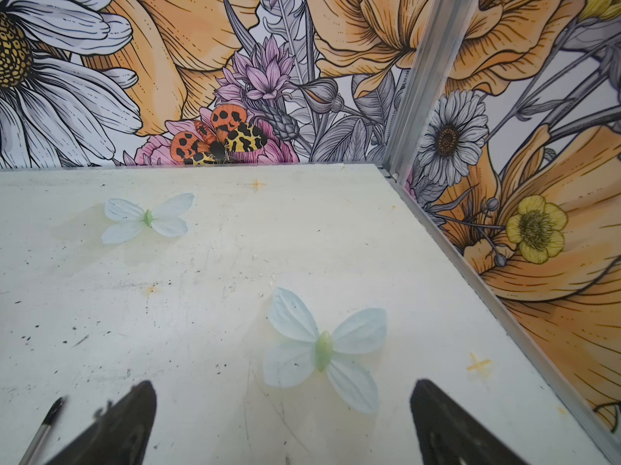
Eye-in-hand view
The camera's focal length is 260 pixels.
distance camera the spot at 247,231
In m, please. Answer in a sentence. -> I'd say 0.295m.
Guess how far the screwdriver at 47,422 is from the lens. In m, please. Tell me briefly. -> About 0.143m from the camera.
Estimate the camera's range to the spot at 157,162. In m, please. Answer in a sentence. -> The spot at 157,162 sits about 0.408m away.
